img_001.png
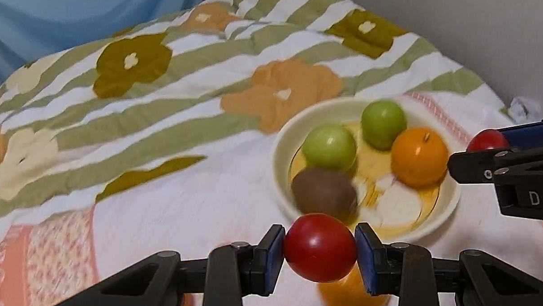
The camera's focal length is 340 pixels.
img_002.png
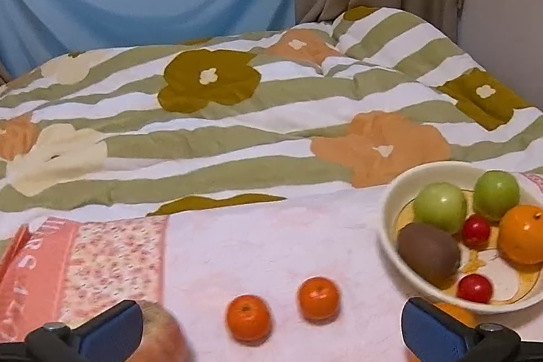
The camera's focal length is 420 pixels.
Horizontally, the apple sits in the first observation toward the right.
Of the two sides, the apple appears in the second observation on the left.
